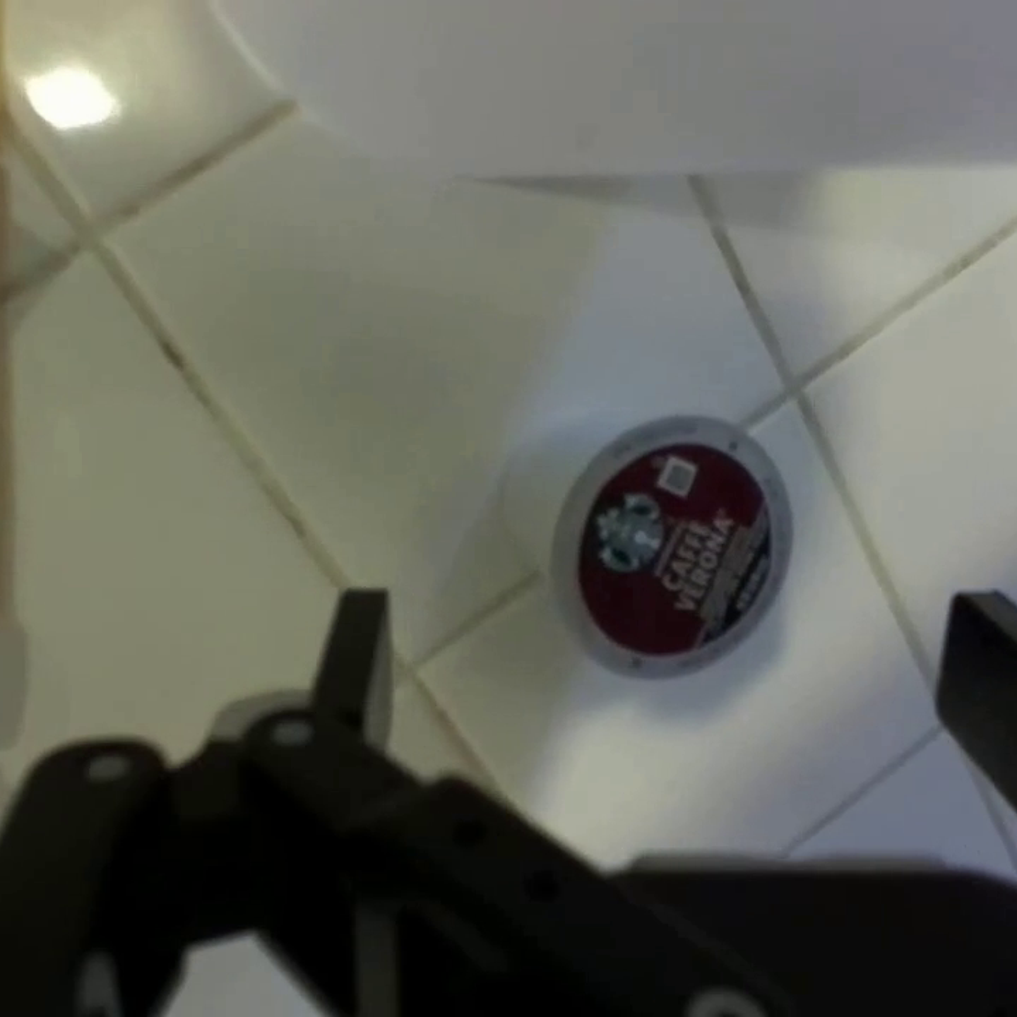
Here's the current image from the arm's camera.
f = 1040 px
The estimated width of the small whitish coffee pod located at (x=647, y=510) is 1.9 inches.
